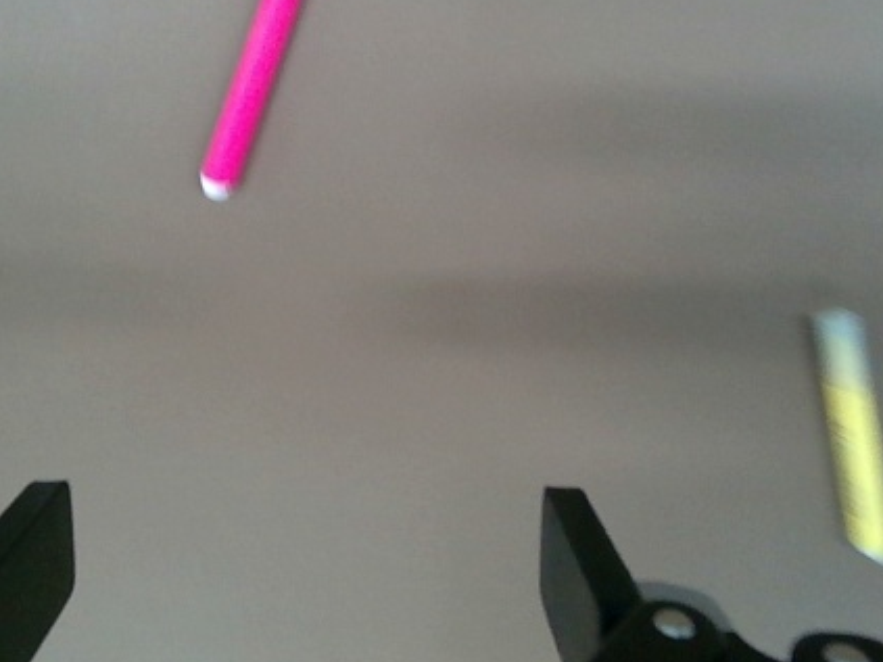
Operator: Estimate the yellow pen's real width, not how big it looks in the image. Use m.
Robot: 0.024 m.
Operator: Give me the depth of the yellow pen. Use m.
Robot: 0.383 m.
